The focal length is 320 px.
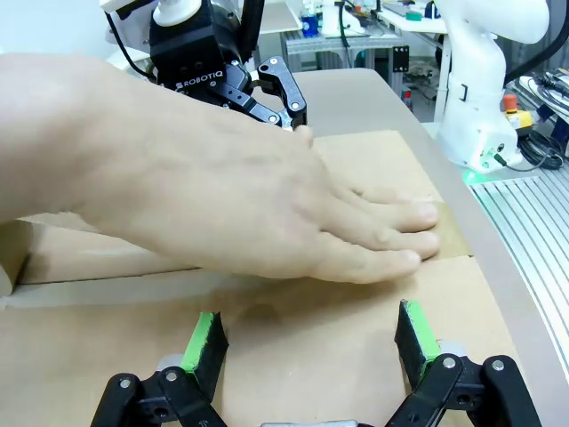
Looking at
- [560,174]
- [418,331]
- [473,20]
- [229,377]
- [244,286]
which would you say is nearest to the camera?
[418,331]

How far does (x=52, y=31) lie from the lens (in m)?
1.303

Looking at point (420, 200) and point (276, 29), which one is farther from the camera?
point (276, 29)

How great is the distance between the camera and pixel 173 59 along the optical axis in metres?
0.201

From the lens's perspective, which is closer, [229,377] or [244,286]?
[229,377]

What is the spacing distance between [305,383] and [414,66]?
331.2 centimetres

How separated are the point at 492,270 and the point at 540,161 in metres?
0.525

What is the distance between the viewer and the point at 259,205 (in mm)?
124

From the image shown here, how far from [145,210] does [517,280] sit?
334mm

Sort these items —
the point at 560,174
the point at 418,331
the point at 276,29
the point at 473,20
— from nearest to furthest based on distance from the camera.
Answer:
the point at 418,331
the point at 473,20
the point at 560,174
the point at 276,29

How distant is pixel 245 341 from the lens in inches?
5.71

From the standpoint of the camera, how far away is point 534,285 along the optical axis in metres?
0.389

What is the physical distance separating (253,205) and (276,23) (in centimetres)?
163.1

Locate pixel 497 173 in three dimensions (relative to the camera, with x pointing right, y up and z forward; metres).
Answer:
(0.441, 0.092, 0.562)

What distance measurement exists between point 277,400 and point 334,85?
0.601 m

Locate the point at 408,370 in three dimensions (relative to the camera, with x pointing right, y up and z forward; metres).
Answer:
(0.051, -0.062, 0.115)

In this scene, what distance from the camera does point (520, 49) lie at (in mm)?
640

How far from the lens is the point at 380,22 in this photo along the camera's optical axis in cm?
153.6

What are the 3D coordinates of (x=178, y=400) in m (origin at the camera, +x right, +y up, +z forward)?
(-0.032, -0.056, 0.084)

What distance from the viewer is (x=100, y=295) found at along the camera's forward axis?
18.2 cm

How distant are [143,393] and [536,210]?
0.675 metres

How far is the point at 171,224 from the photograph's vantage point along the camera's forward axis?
11.1 cm
